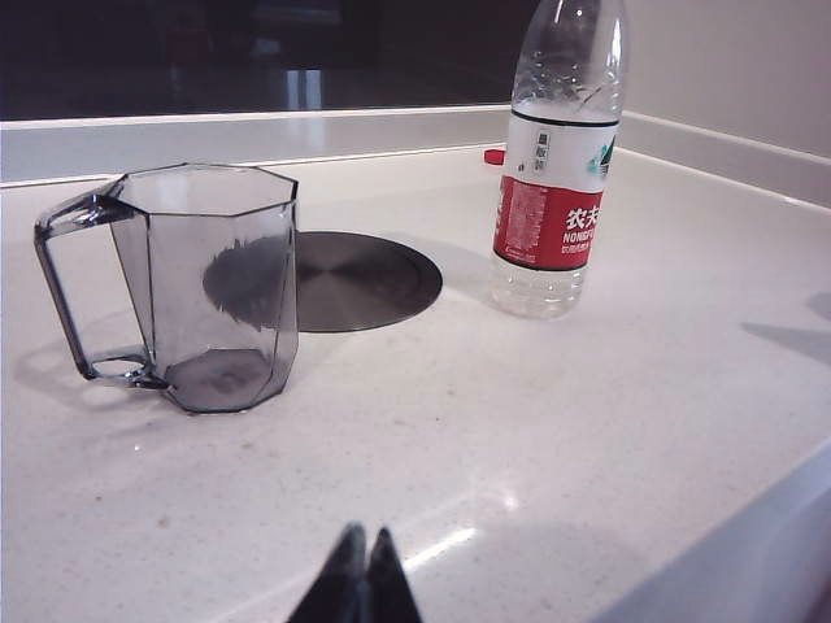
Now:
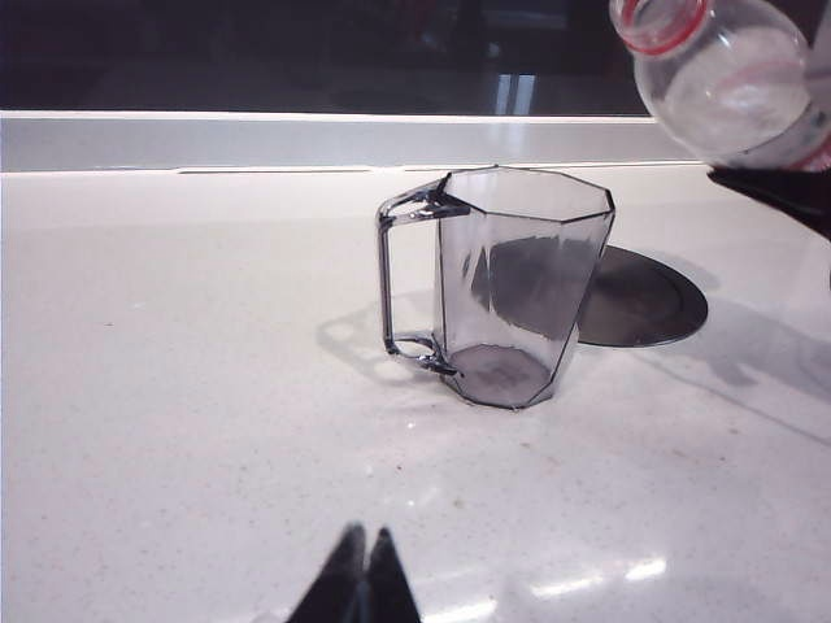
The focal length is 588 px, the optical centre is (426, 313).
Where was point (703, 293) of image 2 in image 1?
[439, 270]
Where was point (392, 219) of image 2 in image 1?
[49, 230]
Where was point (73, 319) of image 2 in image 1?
out of view
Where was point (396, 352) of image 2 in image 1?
[94, 375]
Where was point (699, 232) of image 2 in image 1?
[444, 214]
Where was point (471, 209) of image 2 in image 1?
[134, 211]
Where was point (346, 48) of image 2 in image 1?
[57, 47]
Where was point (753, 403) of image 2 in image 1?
[471, 363]
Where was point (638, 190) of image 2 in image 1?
[394, 178]
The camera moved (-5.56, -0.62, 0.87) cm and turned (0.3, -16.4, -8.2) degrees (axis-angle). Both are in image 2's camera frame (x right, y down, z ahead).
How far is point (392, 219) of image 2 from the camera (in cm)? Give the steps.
In image 1: (49, 230)
Lens distortion: small
With the camera's turn undone = (49, 230) rotated by (-0.3, 16.4, 8.2) degrees = (267, 208)
Parallax in x = 267 - 392 = -125 px
Pixels from centre = 267 - 426 = -159 px
Depth = (focal length * move right - pixels from centre * move ahead) / parallax = (588 * (-5.56) - (-159) * 0.87) / (-125) = (-3269.28 - (-138.33)) / (-125) = -3130.95 / (-125) = 25.0 cm
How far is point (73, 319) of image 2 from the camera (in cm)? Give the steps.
In image 1: out of view, so can't triangulate
Depth: about 33.9 cm
